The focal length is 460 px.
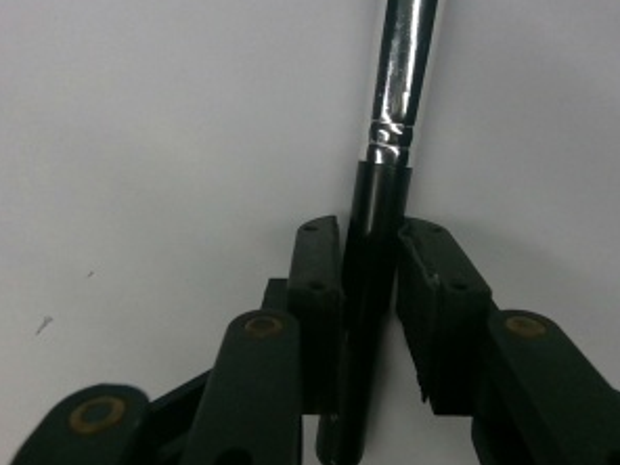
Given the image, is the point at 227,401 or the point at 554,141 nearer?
the point at 227,401

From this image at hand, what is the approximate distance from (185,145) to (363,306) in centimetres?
5.7

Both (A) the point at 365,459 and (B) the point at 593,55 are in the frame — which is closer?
(B) the point at 593,55

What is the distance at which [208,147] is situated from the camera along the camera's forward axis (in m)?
0.109

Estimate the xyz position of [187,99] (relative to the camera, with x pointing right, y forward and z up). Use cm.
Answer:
(-2.8, 10.7, 3.1)

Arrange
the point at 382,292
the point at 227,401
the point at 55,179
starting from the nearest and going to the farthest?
1. the point at 227,401
2. the point at 382,292
3. the point at 55,179

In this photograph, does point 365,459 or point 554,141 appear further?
point 365,459

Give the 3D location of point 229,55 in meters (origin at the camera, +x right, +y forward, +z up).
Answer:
(-0.018, 0.104, 0.040)

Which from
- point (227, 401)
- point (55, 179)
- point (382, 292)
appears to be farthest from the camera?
point (55, 179)

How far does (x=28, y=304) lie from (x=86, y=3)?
0.076 m

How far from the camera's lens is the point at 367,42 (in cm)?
10.1

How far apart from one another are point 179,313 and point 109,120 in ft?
0.164

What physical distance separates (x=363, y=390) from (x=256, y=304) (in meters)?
0.036

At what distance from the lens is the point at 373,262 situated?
0.286 feet

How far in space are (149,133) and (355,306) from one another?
6.4 centimetres

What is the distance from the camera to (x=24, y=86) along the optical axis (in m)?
0.110

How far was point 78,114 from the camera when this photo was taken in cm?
11.0

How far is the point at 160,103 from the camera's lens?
0.108 metres

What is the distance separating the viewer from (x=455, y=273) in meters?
0.069

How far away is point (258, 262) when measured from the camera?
113 millimetres

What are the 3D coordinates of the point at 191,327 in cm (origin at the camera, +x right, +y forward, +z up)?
(-3.0, 11.8, -2.4)

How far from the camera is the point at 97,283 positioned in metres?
0.118

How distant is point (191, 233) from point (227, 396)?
6.7cm
